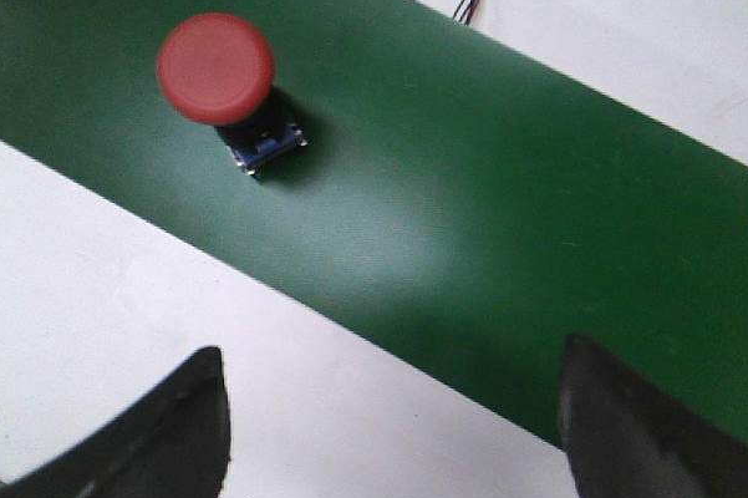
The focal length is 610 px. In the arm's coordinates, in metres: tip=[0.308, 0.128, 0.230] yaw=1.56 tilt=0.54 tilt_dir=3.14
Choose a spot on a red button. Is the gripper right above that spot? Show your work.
Red button: pixel (214, 67)
Spot straight below the gripper: (405, 358)
Error right in the picture ≈ -0.056 m
Error up in the picture ≈ 0.091 m
Picture right, in the arm's axes = (cos(yaw), sin(yaw)) = (cos(1.56), sin(1.56)) = (0.011, 1.000)
Picture up, in the arm's axes = (-sin(yaw), cos(yaw)) = (-1.000, 0.011)
Move = error right * picture right + error up * picture up = -0.056 * (0.011, 1.000) + 0.091 * (-1.000, 0.011) = (-0.092, -0.055) m
Goal = tip + move = (0.308, 0.128) + (-0.092, -0.055) = (0.216, 0.073) m
Distance to move = sqrt((-0.092)^2 + (-0.055)^2) = 0.107 m
Lined up (within 0.02 m)? 0.107 >= 0.02, so no
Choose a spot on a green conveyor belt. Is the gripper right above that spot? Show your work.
Green conveyor belt: pixel (474, 211)
Spot straight below the gripper: (405, 358)
Error right in the picture ≈ 0.032 m
Error up in the picture ≈ 0.063 m
Picture right, in the arm's axes = (cos(yaw), sin(yaw)) = (cos(1.56), sin(1.56)) = (0.011, 1.000)
Picture up, in the arm's axes = (-sin(yaw), cos(yaw)) = (-1.000, 0.011)
Move = error right * picture right + error up * picture up = 0.032 * (0.011, 1.000) + 0.063 * (-1.000, 0.011) = (-0.063, 0.033) m
Goal = tip + move = (0.308, 0.128) + (-0.063, 0.033) = (0.245, 0.161) m
Distance to move = sqrt((-0.063)^2 + 0.033^2) = 0.071 m
Lined up (within 0.02 m)? 0.071 >= 0.02, so no
